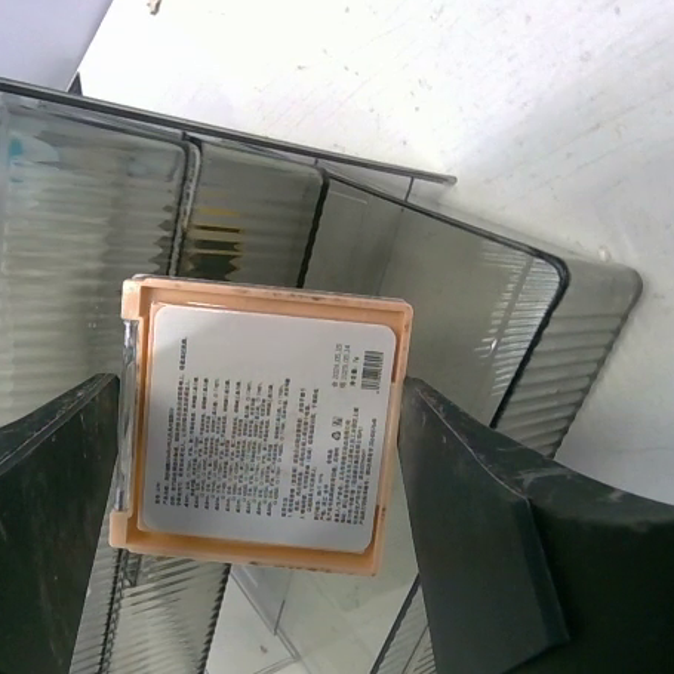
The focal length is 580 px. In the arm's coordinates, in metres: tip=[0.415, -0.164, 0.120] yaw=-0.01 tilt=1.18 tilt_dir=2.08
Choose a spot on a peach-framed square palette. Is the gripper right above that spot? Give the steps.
Peach-framed square palette: at (261, 431)
Spot straight below the gripper: (258, 389)
Offset right in the picture ≈ 0.011 m
Offset up in the picture ≈ -0.009 m
Picture right, in the arm's axes = (cos(yaw), sin(yaw)) = (cos(-0.01), sin(-0.01)) = (1.000, -0.010)
Picture up, in the arm's axes = (-sin(yaw), cos(yaw)) = (0.010, 1.000)
Move = offset right × picture right + offset up × picture up = 0.011 × (1.000, -0.010) + (-0.009) × (0.010, 1.000) = (0.011, -0.009) m
Goal = tip + move = (0.415, -0.164) + (0.011, -0.009) = (0.426, -0.173) m
Length of the move = √(0.011² + (-0.009)²) = 0.014 m
Lined up (within 0.02 m)? 0.014 < 0.02, so yes
